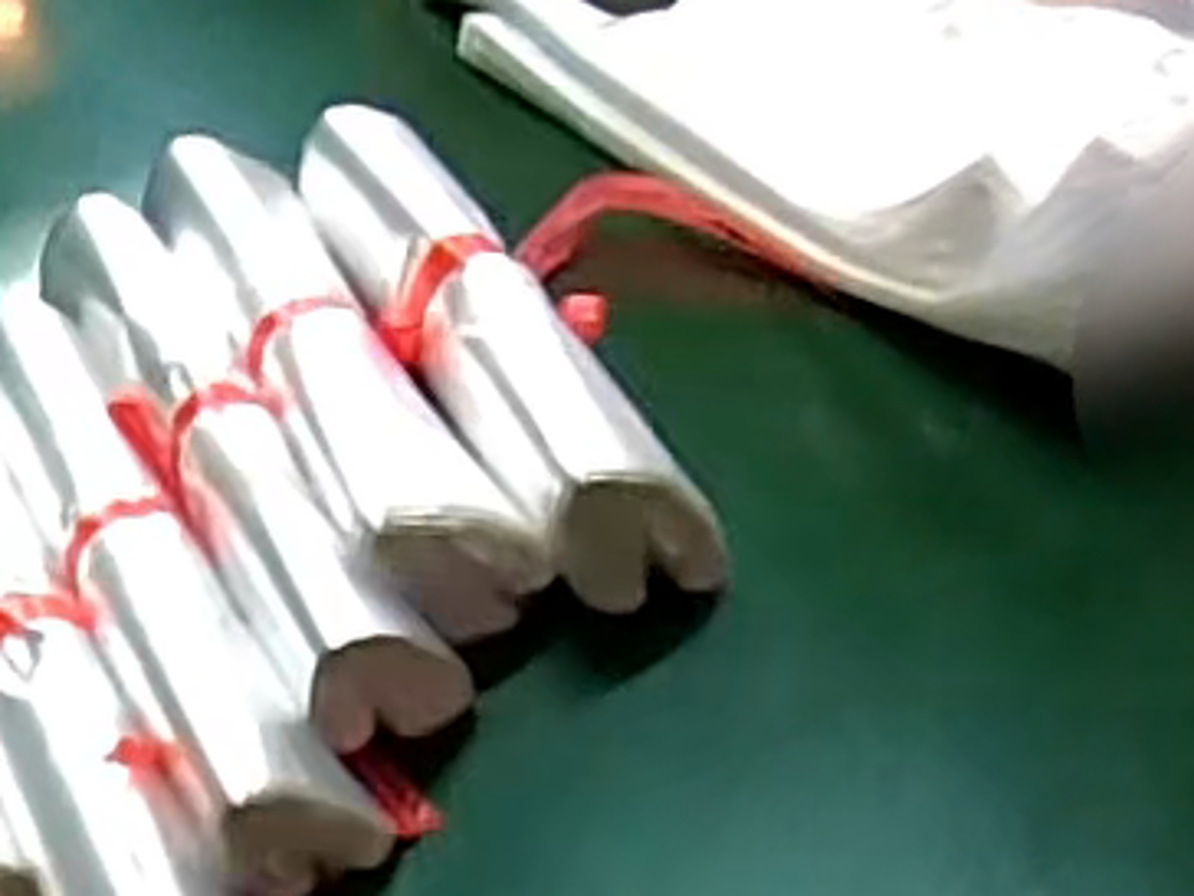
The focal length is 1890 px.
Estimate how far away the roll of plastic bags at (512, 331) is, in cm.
60.0
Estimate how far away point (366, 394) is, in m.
0.571
